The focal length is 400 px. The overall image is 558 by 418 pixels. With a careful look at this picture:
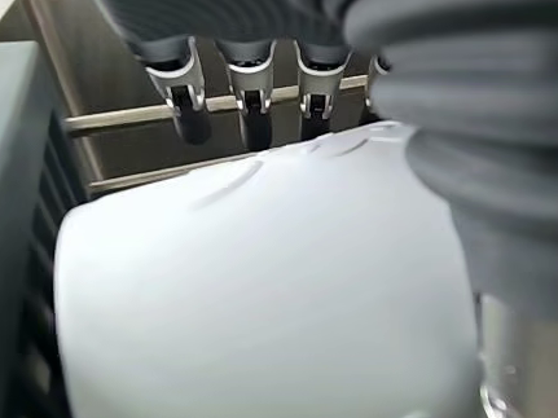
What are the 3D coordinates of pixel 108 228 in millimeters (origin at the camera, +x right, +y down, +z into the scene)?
(-38, 4, 94)

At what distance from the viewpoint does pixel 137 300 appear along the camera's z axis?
83 millimetres

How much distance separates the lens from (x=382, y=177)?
8.9 centimetres

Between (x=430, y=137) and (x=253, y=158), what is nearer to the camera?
(x=430, y=137)

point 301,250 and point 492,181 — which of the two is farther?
point 301,250

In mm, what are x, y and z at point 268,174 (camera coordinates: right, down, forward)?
(-2, -8, 92)

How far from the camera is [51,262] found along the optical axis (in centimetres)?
13.0

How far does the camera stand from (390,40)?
61 mm

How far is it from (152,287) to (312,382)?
3.6cm

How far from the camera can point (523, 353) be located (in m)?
0.07

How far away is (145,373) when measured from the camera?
78 millimetres

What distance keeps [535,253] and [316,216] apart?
0.138 ft

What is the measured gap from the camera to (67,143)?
0.15 m

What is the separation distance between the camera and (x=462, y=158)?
62mm

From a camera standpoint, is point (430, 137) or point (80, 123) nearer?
point (430, 137)

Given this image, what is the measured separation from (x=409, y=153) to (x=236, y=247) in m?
0.04

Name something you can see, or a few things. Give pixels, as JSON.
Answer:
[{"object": "cup", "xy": [269, 299]}]
